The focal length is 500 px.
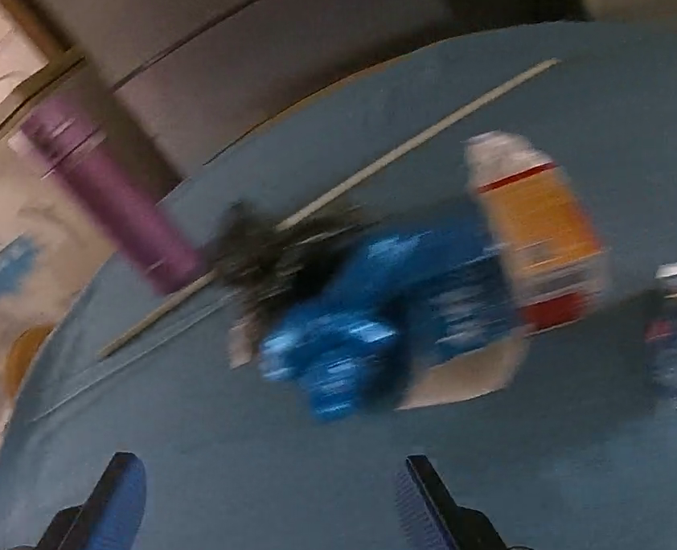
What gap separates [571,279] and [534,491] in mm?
110

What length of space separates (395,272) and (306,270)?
0.052 meters

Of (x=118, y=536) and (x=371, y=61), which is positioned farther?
(x=371, y=61)

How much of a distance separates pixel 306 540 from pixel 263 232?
7.58 inches

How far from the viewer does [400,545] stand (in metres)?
0.216

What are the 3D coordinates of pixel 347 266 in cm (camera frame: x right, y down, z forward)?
(0.5, -0.5, 27.6)

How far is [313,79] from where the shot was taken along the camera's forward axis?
2.606ft

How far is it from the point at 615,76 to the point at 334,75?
490mm

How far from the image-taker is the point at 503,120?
436mm

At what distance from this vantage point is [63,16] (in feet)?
2.260

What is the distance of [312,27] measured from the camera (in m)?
0.730

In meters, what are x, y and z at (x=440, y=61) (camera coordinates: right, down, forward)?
(0.142, -0.285, 0.608)

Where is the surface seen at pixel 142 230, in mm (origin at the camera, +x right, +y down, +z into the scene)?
(-191, -47, 459)

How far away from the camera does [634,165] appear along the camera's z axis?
321mm

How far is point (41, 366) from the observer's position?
52.9 centimetres

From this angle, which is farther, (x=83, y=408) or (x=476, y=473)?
(x=83, y=408)

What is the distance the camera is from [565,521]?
0.188 metres

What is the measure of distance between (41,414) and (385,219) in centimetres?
41.2

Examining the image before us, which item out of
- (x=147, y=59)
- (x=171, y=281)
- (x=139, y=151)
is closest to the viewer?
(x=171, y=281)

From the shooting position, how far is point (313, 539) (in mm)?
237

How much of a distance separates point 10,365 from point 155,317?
2.792ft

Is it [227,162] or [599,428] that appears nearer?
[599,428]

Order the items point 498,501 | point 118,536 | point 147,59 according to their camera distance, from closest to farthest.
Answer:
point 118,536
point 498,501
point 147,59
